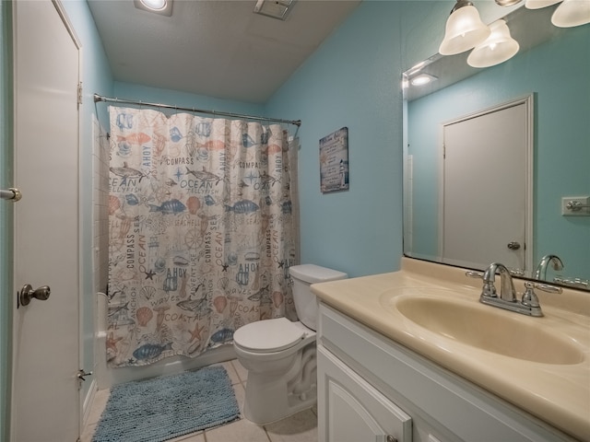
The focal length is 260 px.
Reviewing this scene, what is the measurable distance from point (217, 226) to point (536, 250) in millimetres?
1806

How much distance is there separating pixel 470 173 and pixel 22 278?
1.56m

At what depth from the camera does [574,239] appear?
732mm

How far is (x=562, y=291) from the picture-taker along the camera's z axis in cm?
74

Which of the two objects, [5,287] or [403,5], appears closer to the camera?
[5,287]

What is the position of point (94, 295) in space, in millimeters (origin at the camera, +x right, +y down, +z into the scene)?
(-1248, 462, 1616)

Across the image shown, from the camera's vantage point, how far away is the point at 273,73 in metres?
2.24

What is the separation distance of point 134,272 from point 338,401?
1.55 meters

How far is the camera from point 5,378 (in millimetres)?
686

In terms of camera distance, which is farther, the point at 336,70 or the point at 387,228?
the point at 336,70

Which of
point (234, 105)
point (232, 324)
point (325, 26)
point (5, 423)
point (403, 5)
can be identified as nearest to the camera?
point (5, 423)

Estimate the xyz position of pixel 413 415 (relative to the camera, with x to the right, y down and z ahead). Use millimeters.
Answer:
(281, 463, 617)

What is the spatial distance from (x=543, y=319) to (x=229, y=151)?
199cm

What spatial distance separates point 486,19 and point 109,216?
218 centimetres

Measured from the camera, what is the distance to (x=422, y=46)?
1.16 m

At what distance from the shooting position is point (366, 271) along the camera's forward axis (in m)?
1.48

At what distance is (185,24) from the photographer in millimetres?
1633

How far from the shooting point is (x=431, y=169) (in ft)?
3.78

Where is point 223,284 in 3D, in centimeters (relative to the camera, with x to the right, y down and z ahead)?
(-56, 49, 203)

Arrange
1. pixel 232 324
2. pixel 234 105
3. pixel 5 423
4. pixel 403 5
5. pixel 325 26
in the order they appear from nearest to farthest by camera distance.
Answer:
pixel 5 423 → pixel 403 5 → pixel 325 26 → pixel 232 324 → pixel 234 105

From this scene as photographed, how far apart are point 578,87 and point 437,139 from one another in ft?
1.44

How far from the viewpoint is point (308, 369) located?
1.61 meters

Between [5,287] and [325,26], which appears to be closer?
[5,287]
